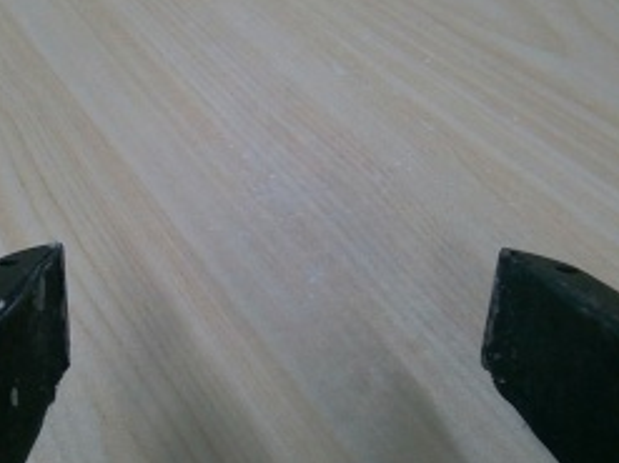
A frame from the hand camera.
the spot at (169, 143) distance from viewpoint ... 15.6 cm
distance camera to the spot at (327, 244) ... 14.4 cm
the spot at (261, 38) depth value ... 17.9 cm
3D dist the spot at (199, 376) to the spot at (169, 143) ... 6.9 cm
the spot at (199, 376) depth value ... 12.4 cm
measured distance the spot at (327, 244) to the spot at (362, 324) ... 2.3 cm
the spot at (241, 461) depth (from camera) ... 11.6 cm
